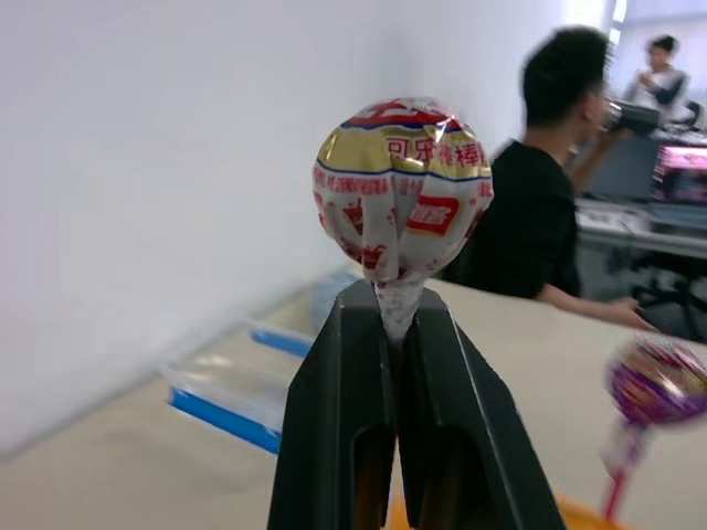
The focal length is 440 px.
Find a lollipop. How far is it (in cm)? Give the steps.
Pixel: (402, 188)
Edge pixels: (358, 113), (449, 263)
Size in pixels = √((449 - 358)² + (263 - 113)²) = 175 px
True size ≈ 2.9 cm
Depth = focal length × true size / size in pixels = 440 × 2.9 / 175 = 7.3 cm
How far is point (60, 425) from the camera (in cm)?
44.1
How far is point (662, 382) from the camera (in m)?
0.146
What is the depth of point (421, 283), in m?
0.073
